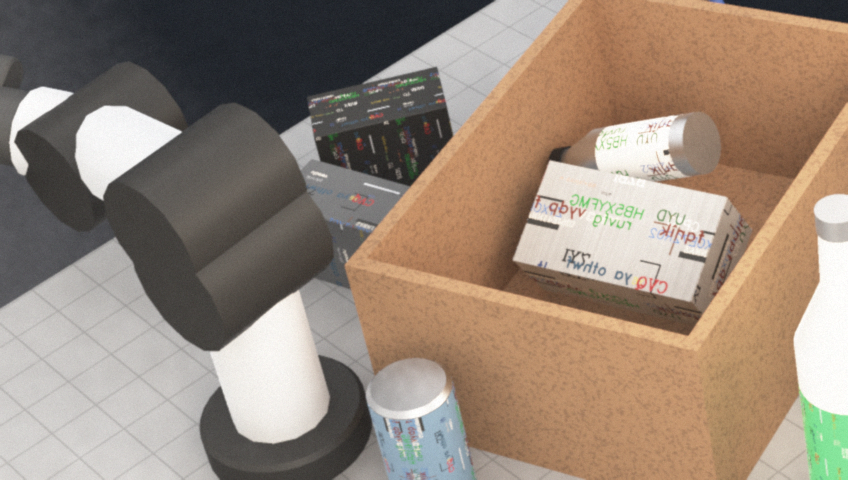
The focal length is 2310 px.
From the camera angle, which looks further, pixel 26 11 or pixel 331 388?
pixel 26 11

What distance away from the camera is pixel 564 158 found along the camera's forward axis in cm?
197.5

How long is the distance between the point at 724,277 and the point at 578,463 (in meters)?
0.212

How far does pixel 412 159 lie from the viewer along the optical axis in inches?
82.53

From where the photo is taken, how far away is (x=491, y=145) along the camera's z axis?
191.1 cm

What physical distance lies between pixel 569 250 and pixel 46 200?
469mm

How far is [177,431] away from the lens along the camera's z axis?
1.923m

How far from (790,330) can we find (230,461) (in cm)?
45.1

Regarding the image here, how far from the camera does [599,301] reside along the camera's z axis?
1.938m

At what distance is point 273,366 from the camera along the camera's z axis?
178.9cm

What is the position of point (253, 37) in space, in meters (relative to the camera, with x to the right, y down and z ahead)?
(-0.285, -0.339, 3.872)

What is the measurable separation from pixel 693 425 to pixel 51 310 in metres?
0.669

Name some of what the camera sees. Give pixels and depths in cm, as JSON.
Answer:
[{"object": "bottle", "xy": [649, 148], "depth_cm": 189.5}]

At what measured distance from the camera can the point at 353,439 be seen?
72.46 inches

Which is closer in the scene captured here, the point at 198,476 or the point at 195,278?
the point at 195,278

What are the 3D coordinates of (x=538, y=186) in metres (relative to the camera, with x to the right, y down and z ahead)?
(0.099, -0.046, 1.997)

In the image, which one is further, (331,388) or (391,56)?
(391,56)

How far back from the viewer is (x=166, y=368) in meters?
1.989
